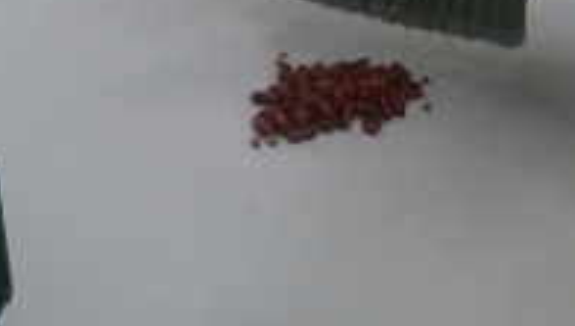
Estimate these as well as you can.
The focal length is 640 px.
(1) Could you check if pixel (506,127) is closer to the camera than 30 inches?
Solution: Yes.
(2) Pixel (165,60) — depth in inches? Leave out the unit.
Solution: 13.1
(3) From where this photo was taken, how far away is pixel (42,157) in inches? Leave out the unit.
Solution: 10.2
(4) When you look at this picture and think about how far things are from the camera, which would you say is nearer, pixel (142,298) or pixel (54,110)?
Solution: pixel (142,298)
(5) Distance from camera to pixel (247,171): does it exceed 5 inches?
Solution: Yes.
